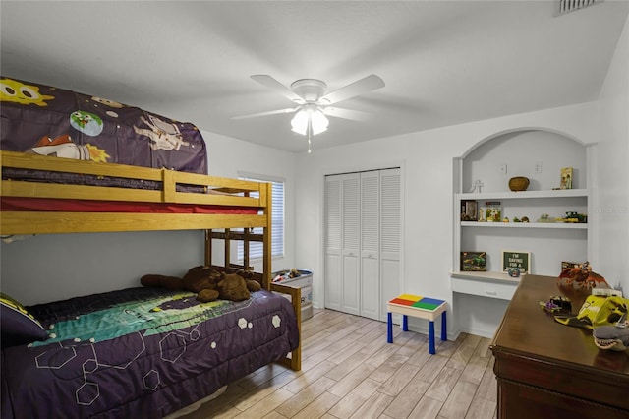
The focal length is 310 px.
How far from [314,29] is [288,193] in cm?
328

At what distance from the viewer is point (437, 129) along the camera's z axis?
3658 millimetres

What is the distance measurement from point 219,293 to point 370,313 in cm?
235

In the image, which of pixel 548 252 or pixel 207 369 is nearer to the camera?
pixel 207 369

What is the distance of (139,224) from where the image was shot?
210 centimetres

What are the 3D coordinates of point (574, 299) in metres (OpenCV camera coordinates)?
(1.43, 0.50, 1.72)

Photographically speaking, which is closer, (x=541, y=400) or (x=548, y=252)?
(x=541, y=400)

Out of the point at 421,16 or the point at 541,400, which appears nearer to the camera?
the point at 541,400

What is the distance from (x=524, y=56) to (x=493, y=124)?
4.60 feet

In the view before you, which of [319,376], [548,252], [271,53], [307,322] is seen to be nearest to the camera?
[271,53]

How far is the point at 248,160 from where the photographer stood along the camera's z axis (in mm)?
4207

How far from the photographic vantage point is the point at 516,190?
3.28 meters

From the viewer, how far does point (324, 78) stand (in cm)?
226

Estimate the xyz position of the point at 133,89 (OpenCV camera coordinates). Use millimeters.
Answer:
(-1442, -957, 2480)

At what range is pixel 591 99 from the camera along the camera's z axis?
2.75m

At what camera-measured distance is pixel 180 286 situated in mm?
2988

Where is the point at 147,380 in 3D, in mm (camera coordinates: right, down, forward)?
(-975, 998, 1826)

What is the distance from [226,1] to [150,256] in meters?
2.57

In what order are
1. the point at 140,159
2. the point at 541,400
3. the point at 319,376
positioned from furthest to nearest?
the point at 319,376 > the point at 140,159 > the point at 541,400

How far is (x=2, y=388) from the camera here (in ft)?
4.66

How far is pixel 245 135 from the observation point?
388 centimetres

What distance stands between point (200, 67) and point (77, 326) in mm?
1871

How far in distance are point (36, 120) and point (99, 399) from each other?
1.64m
